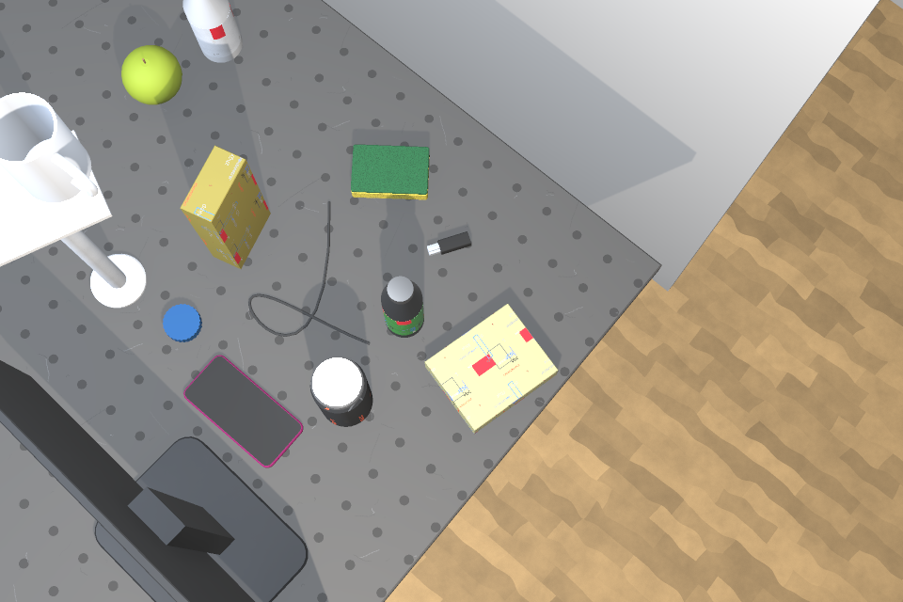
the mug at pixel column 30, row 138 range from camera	1.15 metres.
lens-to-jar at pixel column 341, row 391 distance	1.29 metres.
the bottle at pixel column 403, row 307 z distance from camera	1.33 metres.
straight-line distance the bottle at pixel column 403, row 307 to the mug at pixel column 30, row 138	0.44 metres.
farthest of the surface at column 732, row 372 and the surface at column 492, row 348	The surface at column 732, row 372.
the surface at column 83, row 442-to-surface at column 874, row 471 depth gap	1.05 metres.
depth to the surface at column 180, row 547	1.18 metres.
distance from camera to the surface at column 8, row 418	1.01 metres.
